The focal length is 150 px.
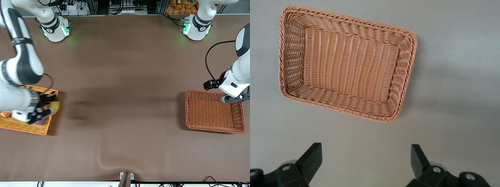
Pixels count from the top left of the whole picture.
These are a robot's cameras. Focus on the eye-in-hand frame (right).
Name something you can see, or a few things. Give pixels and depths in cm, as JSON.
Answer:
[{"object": "brown basket", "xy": [405, 74], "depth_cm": 37.9}]

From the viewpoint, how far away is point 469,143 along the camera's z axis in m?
0.485

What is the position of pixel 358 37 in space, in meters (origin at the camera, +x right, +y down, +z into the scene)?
(-0.048, -0.160, 0.419)

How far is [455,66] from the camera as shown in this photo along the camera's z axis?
1.398ft

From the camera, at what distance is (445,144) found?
1.619 ft

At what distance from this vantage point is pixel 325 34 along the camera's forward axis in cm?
42.7

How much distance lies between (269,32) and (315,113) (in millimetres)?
280

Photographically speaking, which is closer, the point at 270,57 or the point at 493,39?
the point at 493,39

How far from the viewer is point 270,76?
19.06 inches

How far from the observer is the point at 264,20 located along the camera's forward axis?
0.439 meters

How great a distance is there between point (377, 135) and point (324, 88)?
0.230 meters

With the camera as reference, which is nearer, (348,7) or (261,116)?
(348,7)

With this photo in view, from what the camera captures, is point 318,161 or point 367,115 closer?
point 318,161

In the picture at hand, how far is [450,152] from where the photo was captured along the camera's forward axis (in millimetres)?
500

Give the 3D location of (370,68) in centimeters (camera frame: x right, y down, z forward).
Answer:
(-1.8, -7.7, 43.9)

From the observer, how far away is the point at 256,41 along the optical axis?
0.458m

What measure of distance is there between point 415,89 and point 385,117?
12.5 cm

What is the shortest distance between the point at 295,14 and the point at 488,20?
491mm
